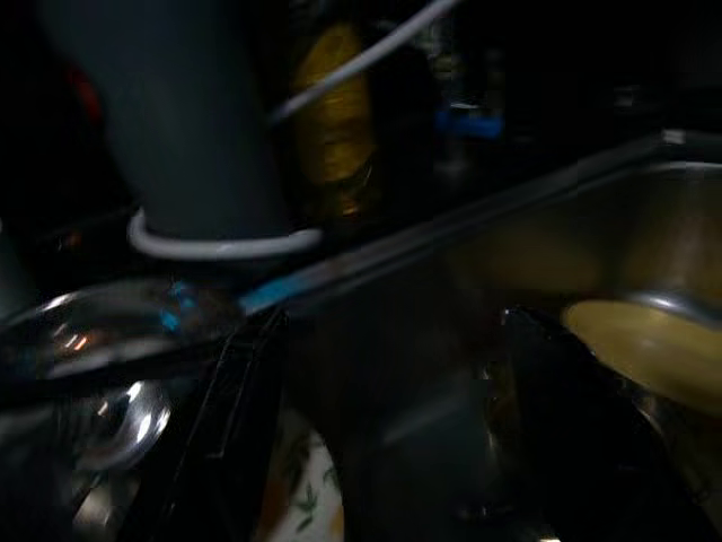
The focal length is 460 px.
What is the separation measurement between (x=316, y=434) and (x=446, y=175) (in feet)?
1.05

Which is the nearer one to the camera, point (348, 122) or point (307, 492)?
point (307, 492)

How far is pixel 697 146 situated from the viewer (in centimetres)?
48.7

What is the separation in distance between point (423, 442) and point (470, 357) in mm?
102

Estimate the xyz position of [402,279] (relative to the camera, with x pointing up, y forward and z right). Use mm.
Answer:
(-11, 409, 38)

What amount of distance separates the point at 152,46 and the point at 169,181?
0.272ft

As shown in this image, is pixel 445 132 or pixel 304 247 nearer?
pixel 304 247

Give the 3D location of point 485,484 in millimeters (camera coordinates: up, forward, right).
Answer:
(-200, 415, 116)

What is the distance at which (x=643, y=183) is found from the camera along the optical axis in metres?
0.48

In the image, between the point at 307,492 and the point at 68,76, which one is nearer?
the point at 307,492

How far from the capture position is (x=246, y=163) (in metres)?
0.33

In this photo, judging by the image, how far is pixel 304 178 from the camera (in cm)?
43.0

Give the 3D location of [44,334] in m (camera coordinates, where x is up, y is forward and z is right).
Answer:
(-0.031, 0.207, -0.143)

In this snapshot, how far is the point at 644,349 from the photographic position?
1.654 feet

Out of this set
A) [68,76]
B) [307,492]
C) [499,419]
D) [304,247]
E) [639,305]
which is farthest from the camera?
[639,305]

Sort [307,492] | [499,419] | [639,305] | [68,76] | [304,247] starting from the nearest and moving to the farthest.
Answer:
[307,492] → [68,76] → [304,247] → [499,419] → [639,305]

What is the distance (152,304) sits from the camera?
0.21 meters

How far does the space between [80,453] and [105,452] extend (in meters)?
0.01

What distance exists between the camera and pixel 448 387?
0.48 metres

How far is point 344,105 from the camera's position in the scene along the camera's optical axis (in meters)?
0.40

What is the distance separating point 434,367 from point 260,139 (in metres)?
0.28

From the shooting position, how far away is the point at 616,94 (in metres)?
0.54

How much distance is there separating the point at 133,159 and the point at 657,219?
1.679 feet
